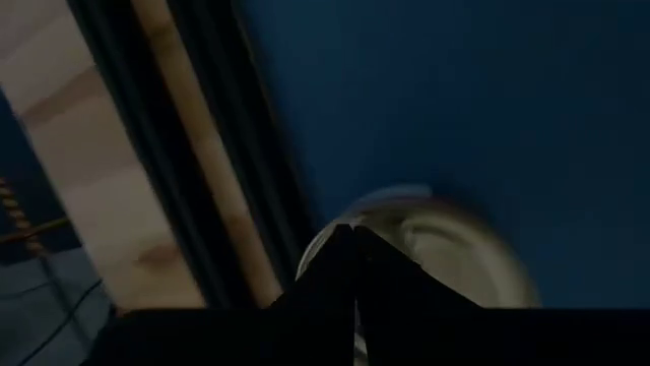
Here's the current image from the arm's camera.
[INFO] point (x=66, y=100) camera depth: 206mm
[INFO] depth at point (x=26, y=75): 210mm
[INFO] lens-to-point (x=517, y=138) distance: 130mm
[INFO] deeper of point (x=607, y=71) and point (x=184, y=125): Point (x=184, y=125)
[INFO] depth of point (x=245, y=105): 158mm
[INFO] point (x=517, y=138) / point (x=66, y=100) distance: 255mm
